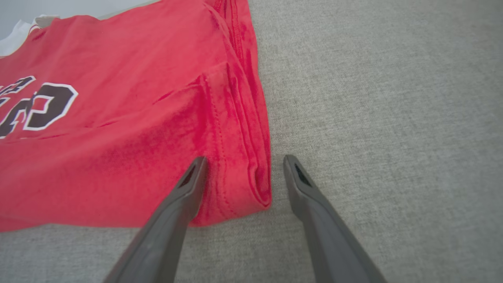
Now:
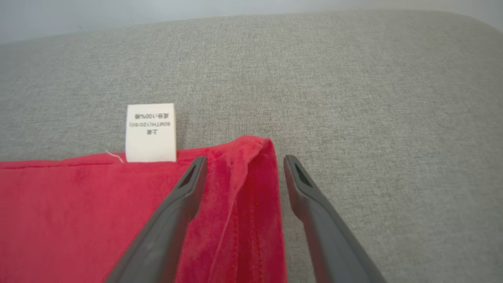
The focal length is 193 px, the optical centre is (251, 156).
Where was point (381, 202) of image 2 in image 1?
[326, 16]
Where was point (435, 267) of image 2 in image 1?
[365, 35]
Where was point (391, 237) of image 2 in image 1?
[333, 28]
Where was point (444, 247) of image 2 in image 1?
[372, 27]
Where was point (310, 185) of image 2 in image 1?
on the gripper
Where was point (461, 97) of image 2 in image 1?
out of view
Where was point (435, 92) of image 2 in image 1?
out of view
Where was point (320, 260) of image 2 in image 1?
on the gripper
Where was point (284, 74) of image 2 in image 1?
out of view
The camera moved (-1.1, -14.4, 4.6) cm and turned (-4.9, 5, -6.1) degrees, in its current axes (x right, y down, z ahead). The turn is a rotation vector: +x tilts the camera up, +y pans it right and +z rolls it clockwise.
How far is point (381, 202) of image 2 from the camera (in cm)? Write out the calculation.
In image 1: (326, 16)
Lens distortion: small
Without the rotation = (326, 16) rotated by (4.9, -5, 6.1) degrees = (327, 3)
Parallax in y = 3 - 202 = -199 px
Pixels from centre = 3 - 156 = -153 px
Depth = (focal length * move down - pixels from centre * move ahead) / parallax = (193 * (-14.4) - (-153) * 4.6) / (-199) = (-2779.2 - (-703.8)) / (-199) = -2075.4 / (-199) = 10.4 cm
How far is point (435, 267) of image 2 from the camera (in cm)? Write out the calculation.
In image 1: (365, 35)
Lens distortion: too large to triangulate
Depth by eye: about 8.9 cm
